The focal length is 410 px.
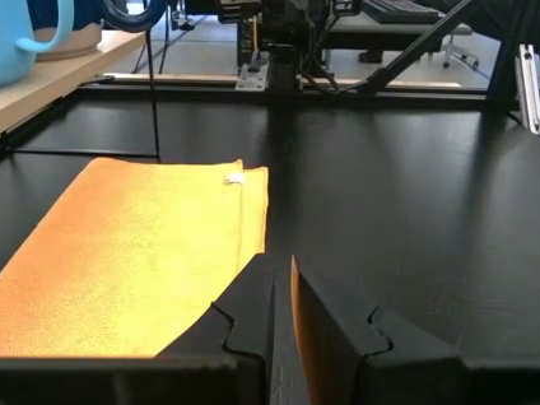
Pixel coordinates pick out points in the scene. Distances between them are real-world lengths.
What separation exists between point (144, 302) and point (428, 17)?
109.2 centimetres

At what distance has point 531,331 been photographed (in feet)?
0.935

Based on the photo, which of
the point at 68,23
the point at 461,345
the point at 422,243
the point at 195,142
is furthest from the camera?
the point at 195,142

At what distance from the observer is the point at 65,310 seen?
273mm

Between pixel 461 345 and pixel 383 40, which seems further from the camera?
pixel 383 40

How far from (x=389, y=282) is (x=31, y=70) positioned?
308 millimetres

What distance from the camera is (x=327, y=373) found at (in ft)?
0.251

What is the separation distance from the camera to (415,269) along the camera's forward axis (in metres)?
0.337

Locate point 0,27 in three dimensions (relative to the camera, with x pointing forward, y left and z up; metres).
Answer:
(0.226, 0.155, 0.101)

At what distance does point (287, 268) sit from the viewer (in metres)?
0.334

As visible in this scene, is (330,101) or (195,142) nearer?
(195,142)

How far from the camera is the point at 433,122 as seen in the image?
0.635 metres

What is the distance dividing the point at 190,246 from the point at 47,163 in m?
0.261

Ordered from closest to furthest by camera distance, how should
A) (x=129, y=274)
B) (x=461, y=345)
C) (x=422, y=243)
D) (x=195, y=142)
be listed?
(x=461, y=345) < (x=129, y=274) < (x=422, y=243) < (x=195, y=142)

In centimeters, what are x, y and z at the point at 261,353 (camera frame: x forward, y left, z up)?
(6.0, 0.1, -2.2)

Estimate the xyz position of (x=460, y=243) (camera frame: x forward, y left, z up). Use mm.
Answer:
(371, -166, -36)

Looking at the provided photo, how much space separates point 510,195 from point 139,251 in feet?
1.255

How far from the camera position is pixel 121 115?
24.93 inches

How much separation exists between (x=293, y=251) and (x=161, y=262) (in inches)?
4.35

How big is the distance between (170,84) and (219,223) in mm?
481

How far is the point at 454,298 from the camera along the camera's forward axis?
0.310m

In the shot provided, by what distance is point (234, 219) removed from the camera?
1.237 feet

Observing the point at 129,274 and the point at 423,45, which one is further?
the point at 423,45
